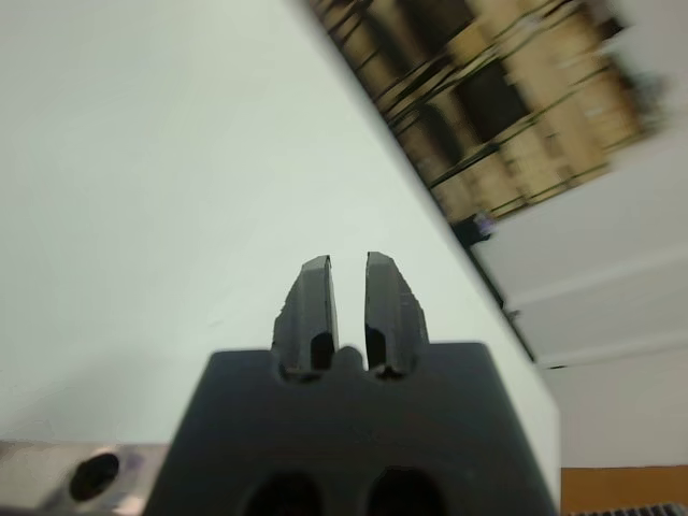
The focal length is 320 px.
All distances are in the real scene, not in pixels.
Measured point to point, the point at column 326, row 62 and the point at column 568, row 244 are 7.7 ft apart.
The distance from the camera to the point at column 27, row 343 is 0.4 ft.
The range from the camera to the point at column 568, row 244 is 7.4 ft.
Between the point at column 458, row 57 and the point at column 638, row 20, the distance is 3.5 ft.
